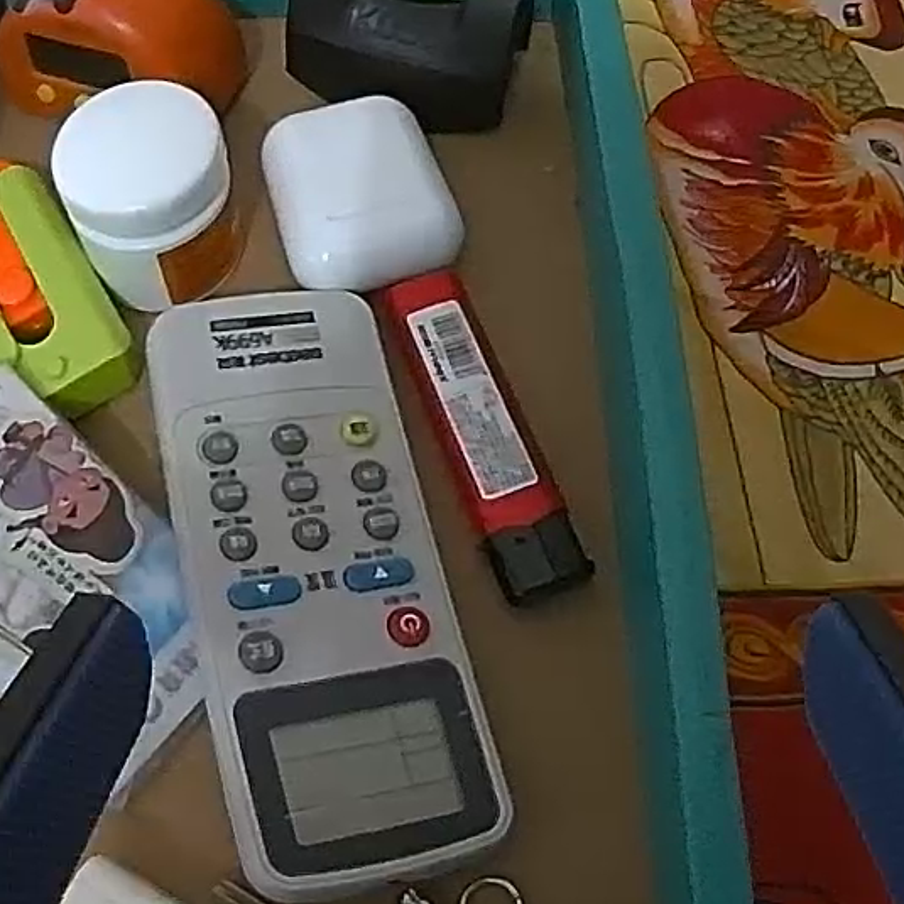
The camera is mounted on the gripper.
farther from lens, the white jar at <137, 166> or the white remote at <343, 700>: white jar
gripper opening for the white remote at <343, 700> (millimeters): 52
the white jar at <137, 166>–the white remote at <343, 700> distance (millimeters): 125
